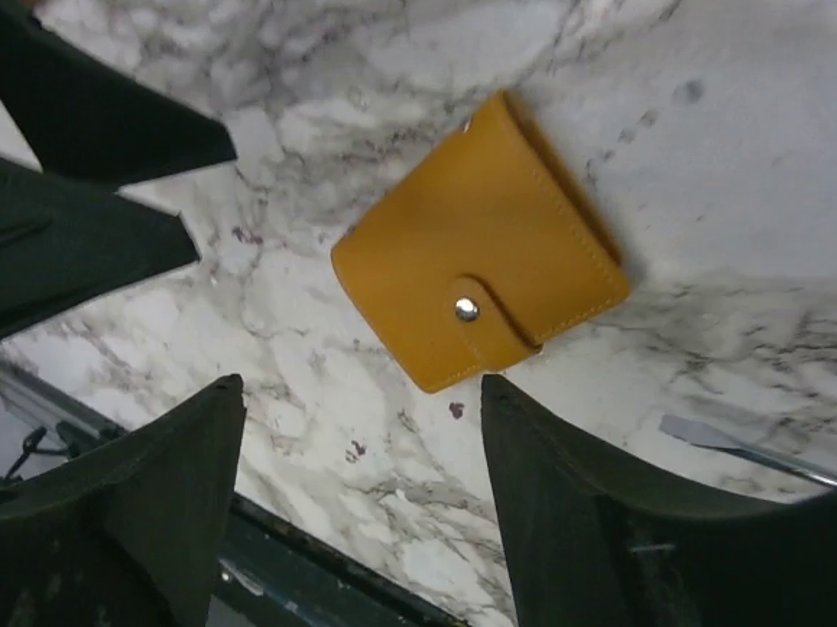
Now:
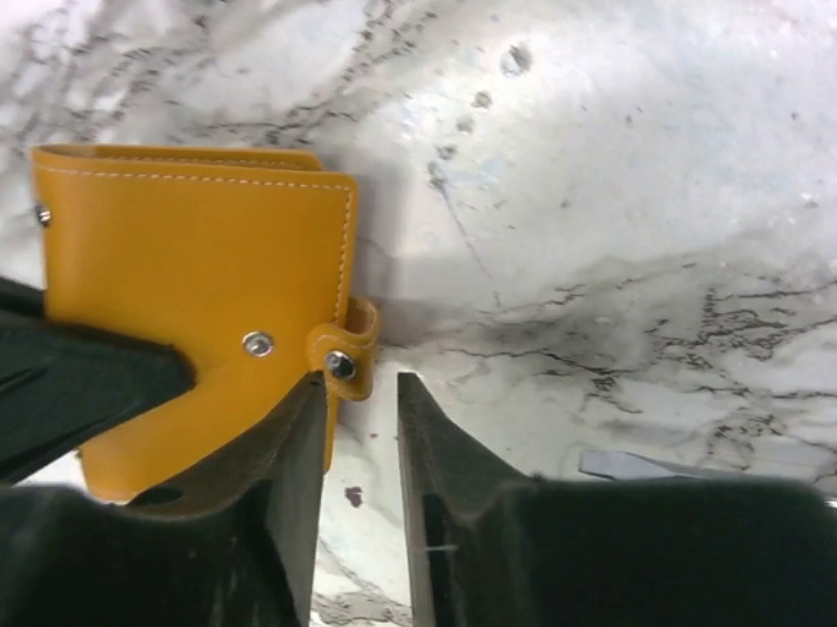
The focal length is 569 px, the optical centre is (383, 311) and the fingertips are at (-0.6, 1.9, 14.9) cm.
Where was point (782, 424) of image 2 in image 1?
out of view
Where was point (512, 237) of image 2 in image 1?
[647, 235]
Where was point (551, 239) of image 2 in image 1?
[681, 243]
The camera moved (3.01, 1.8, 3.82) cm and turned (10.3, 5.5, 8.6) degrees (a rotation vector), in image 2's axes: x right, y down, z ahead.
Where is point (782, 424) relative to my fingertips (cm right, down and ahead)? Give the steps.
In image 1: out of view, so can't triangulate
Depth by eye ~ 13.5 cm
Right of the camera = (x - centre x) * depth / focal length = (782 - 383) * 13.5 / 569 = 9.5 cm
Down from the camera = (y - centre y) * depth / focal length = (424 - 311) * 13.5 / 569 = 2.7 cm
Offset = (right, down, depth) - fingertips = (9.5, 2.7, 13.5) - (-0.6, 1.9, 14.9) = (10.1, 0.8, -1.4) cm
If I closed now, would that point be between the fingertips? no
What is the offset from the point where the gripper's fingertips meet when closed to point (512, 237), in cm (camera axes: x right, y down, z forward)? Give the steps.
In image 1: (647, 235)
Lens distortion: small
Without the rotation = (647, 235) rotated by (-10.3, -5.5, -8.6) degrees = (574, 306)
Shift in y = 306 - 237 = 69 px
Pixels from centre = 306 - 311 = -5 px
Depth = (focal length * move down - pixels from centre * move ahead) / shift = (569 * 1.8 - (-5) * 3.82) / 69 = (1024.2 - (-19.1)) / 69 = 1043.3 / 69 = 15.1 cm
Right of the camera = (x - centre x) * depth / focal length = (512 - 383) * 15.1 / 569 = 3.4 cm
Down from the camera = (y - centre y) * depth / focal length = (237 - 311) * 15.1 / 569 = -2.0 cm
Offset = (right, down, depth) - fingertips = (3.4, -2.0, 15.1) - (-0.6, 1.9, 14.9) = (4.0, -3.9, 0.2) cm
If I closed now, would that point be between the fingertips? no
